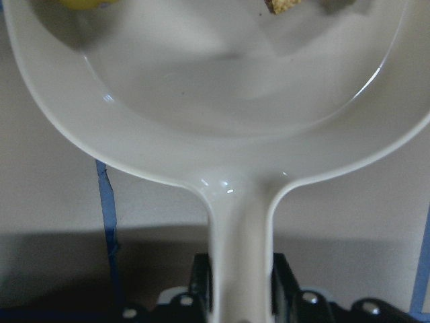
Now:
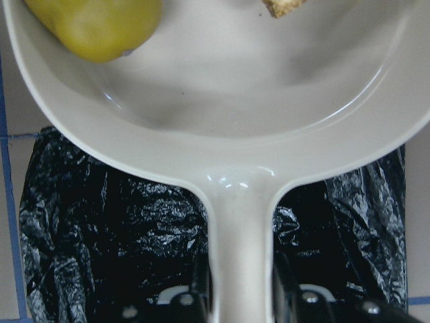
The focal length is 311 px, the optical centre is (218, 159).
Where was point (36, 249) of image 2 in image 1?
out of view
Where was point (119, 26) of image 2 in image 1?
out of view
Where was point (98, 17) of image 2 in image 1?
out of view
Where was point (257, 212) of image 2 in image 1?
moved
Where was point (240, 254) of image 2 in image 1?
moved
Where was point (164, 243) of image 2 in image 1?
out of view
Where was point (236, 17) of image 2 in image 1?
out of view
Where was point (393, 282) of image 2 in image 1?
out of view
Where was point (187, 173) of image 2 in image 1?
moved
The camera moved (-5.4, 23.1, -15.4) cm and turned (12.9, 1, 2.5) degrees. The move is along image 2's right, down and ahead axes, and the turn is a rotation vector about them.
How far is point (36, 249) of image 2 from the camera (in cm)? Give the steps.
Match in image 1: out of view, so can't triangulate
Depth by eye ≈ 27.7 cm
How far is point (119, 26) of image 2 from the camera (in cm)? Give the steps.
Match in image 1: out of view, so can't triangulate
Depth by eye ≈ 15.4 cm
